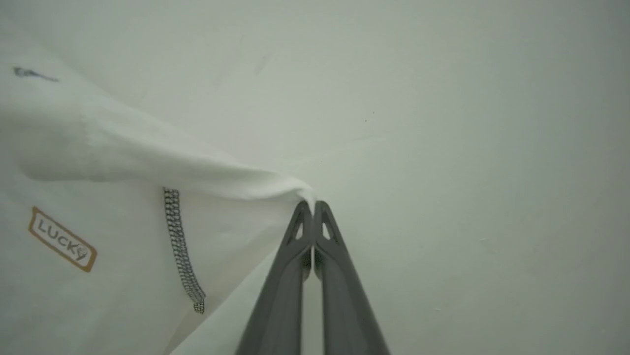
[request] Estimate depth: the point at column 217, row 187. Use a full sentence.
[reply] The photo places the point at column 217, row 187 at a depth of 4.9 in.
